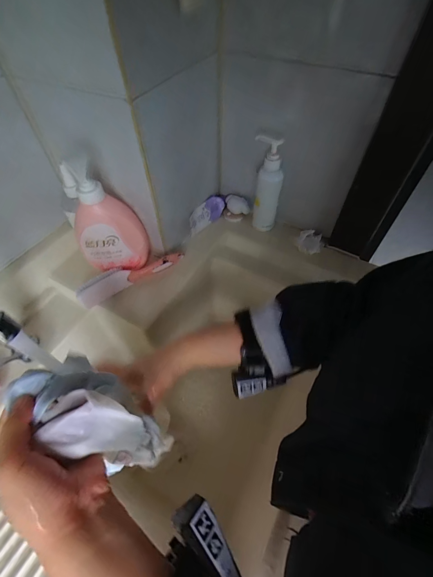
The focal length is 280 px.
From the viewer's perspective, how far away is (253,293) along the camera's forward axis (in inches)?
23.41

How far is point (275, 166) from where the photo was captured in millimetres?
484

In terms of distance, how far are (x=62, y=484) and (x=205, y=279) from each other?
0.431 metres

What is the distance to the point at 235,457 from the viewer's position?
55.3 centimetres

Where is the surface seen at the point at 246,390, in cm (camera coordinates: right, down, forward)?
(3.9, 13.6, 37.7)

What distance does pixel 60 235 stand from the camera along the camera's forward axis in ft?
1.759

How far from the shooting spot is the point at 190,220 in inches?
22.06

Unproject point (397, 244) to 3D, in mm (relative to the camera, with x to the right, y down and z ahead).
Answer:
(382, -92, 598)

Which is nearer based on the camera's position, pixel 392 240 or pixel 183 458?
pixel 183 458

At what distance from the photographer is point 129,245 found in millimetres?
476

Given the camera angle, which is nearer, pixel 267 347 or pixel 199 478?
pixel 267 347

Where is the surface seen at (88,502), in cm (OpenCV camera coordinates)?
(-9.1, 15.2, 20.1)

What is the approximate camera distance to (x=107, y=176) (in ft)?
1.444

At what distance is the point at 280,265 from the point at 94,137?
37.8 centimetres

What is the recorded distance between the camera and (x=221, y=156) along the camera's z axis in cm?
57.8

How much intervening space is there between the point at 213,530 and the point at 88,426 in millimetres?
133

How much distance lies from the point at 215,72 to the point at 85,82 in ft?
0.657

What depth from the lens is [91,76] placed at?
13.77 inches

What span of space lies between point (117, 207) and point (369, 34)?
16.13 inches

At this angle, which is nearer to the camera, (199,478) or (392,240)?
(199,478)

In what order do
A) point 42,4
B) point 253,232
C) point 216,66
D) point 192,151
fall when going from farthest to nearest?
point 253,232 → point 192,151 → point 216,66 → point 42,4

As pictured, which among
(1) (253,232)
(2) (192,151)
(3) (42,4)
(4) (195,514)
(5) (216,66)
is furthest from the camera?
(1) (253,232)

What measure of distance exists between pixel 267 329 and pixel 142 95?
371 millimetres
